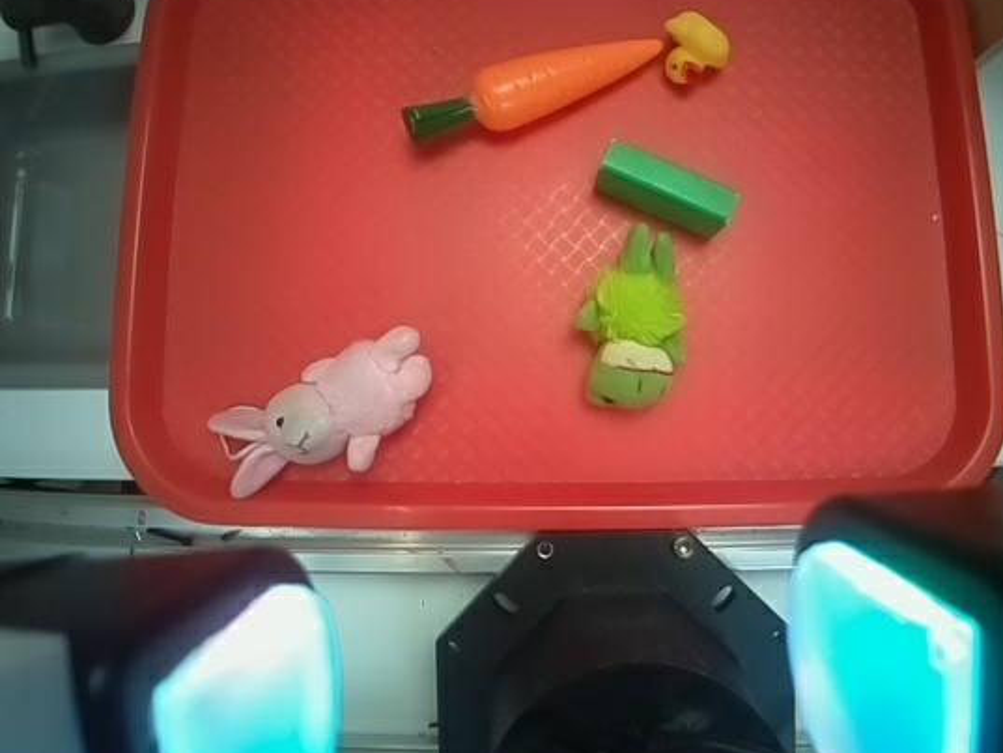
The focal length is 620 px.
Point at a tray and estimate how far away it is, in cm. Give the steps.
Location: (169, 443)
Endpoints: (122, 216), (990, 216)
Apparent size = 990 − 122 = 868 px
Actual size ≈ 40.8 cm
Distance from the camera = focal length × actual size / apparent size = 620 × 40.8 / 868 = 29.1 cm
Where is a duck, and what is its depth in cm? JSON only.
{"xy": [697, 43], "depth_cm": 28.4}
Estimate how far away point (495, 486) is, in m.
0.275
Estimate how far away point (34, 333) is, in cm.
28.2
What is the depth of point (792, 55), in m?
0.304
